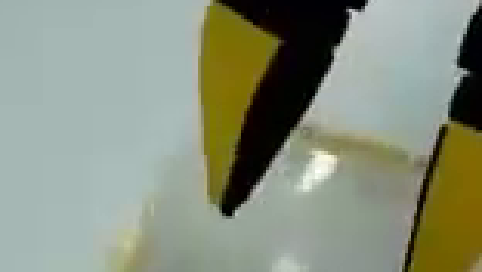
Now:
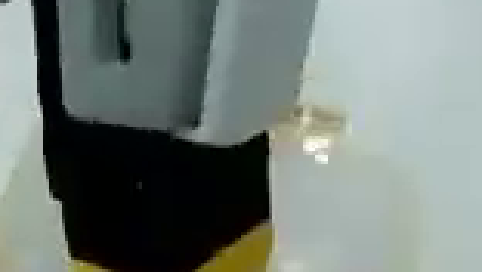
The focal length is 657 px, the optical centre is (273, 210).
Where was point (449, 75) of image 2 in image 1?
out of view
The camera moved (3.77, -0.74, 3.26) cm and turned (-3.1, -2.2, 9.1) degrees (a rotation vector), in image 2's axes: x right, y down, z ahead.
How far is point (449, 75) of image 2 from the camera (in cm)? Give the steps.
In image 1: out of view, so can't triangulate
Estimated depth ≈ 28.3 cm
